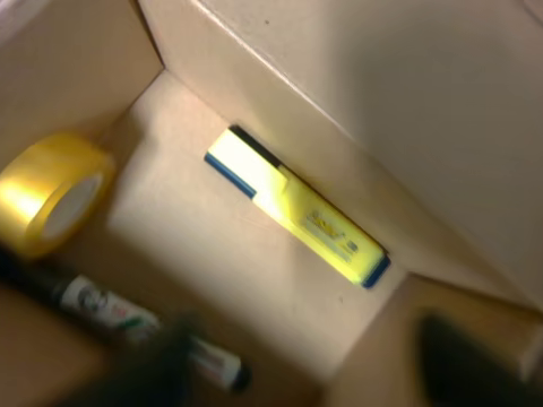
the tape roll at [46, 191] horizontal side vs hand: Left.
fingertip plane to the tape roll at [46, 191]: 5.7 centimeters.
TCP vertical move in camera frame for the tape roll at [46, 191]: Up.
